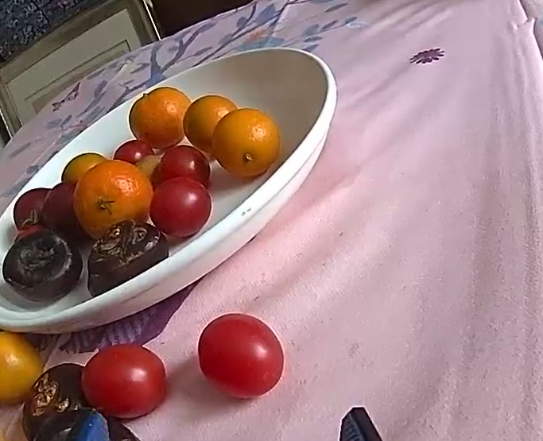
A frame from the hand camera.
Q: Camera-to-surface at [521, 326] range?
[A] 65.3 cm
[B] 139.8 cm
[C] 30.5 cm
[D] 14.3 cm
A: D
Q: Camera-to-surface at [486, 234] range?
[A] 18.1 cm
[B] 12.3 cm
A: A
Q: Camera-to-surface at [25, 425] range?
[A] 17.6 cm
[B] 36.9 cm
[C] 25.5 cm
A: A
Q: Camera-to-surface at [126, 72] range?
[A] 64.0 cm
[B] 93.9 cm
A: A
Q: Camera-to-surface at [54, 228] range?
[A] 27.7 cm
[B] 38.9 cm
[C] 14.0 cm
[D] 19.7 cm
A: A
